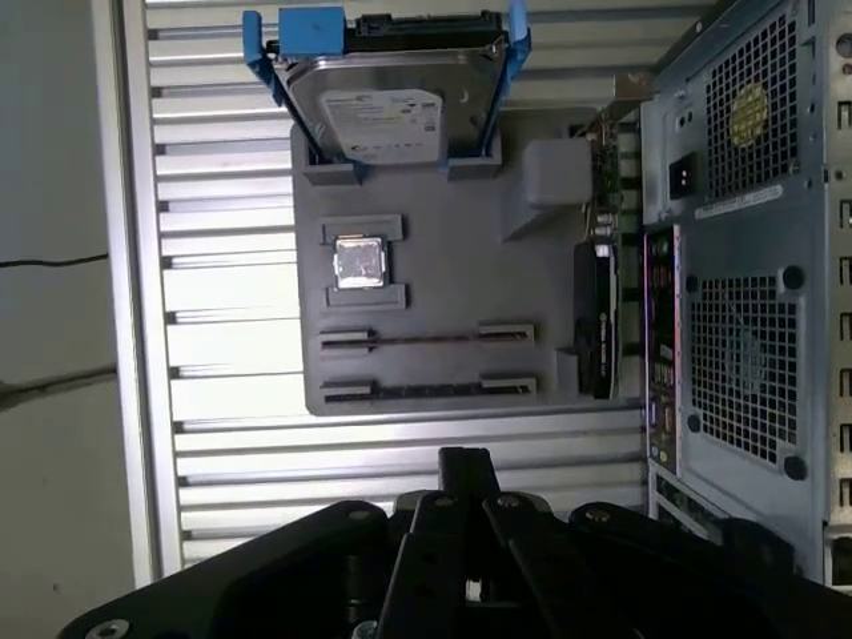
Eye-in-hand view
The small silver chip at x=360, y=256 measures 33 mm across.
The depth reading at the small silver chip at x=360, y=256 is 350 mm.
